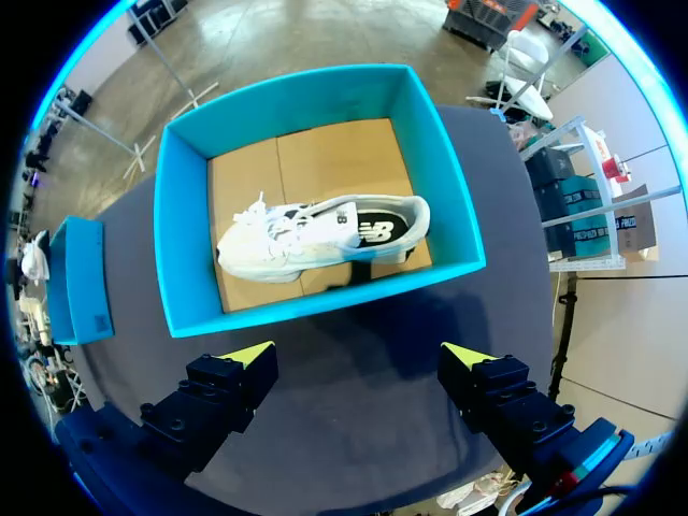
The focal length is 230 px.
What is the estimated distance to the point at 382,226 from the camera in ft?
1.011

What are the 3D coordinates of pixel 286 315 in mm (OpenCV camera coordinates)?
(-68, 48, 202)

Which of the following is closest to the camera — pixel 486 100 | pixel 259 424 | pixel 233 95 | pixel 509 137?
pixel 233 95

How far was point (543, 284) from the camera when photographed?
1.274 feet

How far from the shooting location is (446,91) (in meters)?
1.260

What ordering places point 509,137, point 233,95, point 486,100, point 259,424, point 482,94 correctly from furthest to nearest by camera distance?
point 482,94 > point 486,100 > point 509,137 > point 259,424 > point 233,95

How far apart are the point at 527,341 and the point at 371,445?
396 mm

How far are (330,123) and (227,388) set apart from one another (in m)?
0.409

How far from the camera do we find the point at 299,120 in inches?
12.37

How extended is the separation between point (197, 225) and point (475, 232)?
1.275ft

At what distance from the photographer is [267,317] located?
7.87 inches

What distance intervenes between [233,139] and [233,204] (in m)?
0.117

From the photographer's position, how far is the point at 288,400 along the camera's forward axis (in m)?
0.331

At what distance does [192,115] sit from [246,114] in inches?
3.37

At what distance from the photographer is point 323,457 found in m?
0.329

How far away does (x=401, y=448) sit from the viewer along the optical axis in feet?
1.127

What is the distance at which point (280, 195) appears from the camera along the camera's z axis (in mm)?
339

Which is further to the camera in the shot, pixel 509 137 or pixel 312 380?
pixel 509 137

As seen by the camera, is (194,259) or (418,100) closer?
(418,100)

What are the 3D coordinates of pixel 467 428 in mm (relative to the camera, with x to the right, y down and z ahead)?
(236, 358, 357)

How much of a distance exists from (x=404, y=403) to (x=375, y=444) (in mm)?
113

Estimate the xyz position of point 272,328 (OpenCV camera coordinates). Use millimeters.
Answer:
(-138, 102, 335)
